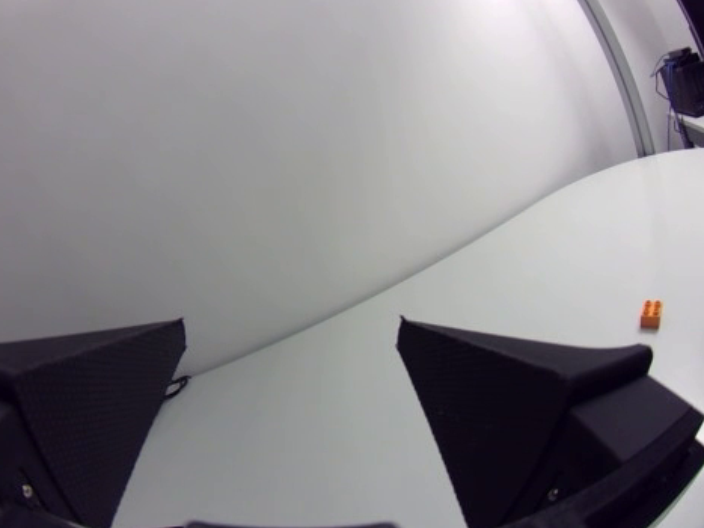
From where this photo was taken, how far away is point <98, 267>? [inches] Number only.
27.7

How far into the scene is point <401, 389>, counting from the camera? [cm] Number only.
49.0

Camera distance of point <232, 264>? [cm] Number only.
78.3

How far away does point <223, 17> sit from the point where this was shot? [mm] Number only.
635

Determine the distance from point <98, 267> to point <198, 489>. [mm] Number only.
620

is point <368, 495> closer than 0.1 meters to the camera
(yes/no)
No

